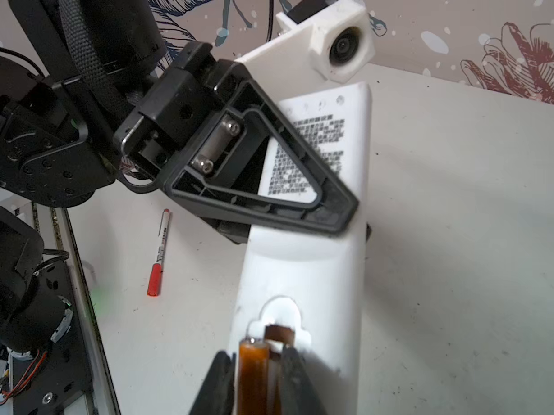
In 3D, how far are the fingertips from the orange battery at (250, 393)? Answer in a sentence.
The straight-line distance between the gripper tips and the orange battery at (250, 393) is 0.008 metres.

